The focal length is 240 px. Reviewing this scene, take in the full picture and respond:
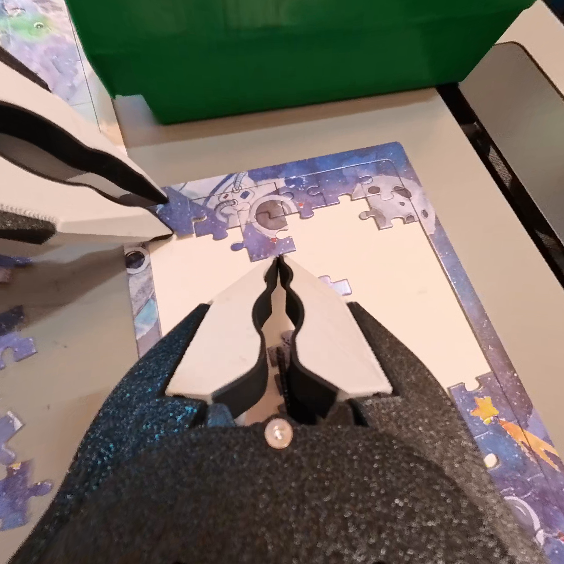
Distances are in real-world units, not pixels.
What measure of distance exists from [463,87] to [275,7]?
189 mm

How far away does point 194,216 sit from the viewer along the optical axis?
0.16m

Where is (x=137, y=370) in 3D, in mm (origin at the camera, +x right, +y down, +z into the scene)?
(-42, 26, 69)

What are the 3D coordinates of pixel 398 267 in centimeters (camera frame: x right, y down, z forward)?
(8.0, -1.0, 16.3)

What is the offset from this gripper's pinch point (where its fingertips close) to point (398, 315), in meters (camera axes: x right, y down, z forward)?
(0.076, 0.037, 0.002)

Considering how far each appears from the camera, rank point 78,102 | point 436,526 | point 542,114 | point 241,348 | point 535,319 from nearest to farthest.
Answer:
1. point 436,526
2. point 241,348
3. point 535,319
4. point 78,102
5. point 542,114

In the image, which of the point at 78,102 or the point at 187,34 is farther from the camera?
the point at 78,102

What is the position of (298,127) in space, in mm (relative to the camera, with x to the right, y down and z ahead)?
(13, -124, 190)

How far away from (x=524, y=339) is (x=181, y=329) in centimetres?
20.7

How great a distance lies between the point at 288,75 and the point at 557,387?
0.27 m

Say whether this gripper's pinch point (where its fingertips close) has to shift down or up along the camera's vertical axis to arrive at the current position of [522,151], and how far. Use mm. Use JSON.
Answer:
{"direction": "up", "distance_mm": 93}

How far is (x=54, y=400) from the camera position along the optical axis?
0.13m

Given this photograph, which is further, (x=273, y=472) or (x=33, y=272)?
(x=33, y=272)

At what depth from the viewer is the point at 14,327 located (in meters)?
0.14

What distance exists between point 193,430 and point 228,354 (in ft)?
0.08

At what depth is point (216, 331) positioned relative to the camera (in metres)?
0.08

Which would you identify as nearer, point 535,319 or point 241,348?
point 241,348

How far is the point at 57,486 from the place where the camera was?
11.9 cm

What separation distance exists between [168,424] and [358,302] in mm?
127

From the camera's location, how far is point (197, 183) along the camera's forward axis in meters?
0.17

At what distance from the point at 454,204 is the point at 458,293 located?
0.07 meters

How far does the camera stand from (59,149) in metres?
0.11

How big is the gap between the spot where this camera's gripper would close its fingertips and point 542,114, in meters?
0.27

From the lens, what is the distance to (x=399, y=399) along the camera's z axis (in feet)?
0.20

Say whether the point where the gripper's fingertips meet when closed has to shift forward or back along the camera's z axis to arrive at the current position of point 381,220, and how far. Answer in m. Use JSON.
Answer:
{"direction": "forward", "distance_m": 0.020}

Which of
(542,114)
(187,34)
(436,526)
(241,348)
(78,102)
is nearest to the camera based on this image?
(436,526)

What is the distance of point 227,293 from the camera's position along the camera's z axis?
10.1cm
